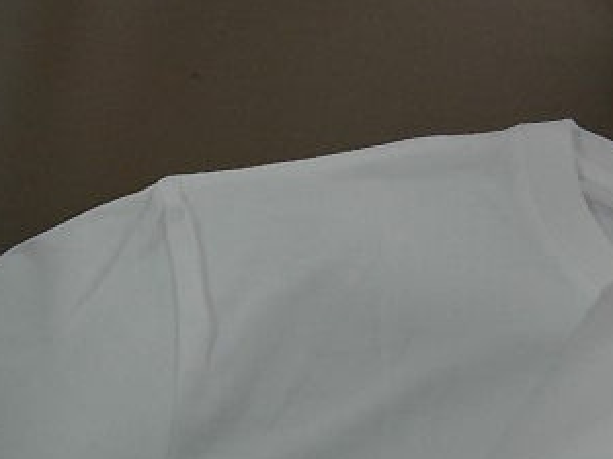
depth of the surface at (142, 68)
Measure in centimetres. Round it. 45
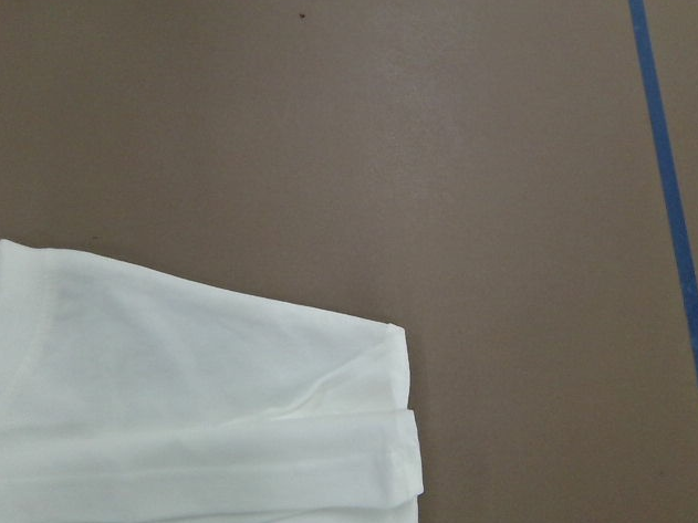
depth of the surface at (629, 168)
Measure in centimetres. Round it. 30
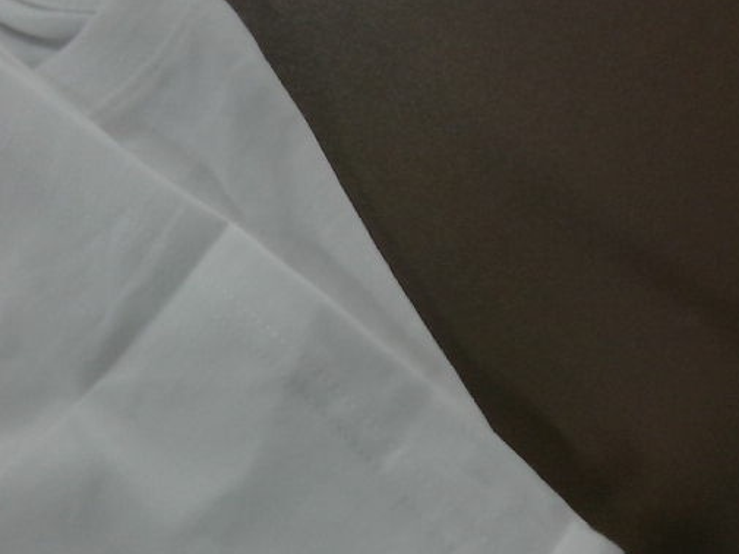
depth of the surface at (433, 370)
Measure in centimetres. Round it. 17
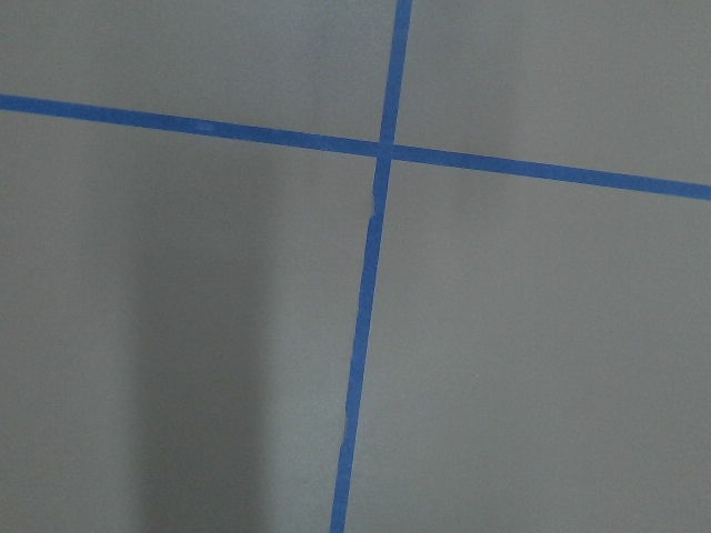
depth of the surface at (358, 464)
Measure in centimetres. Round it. 36
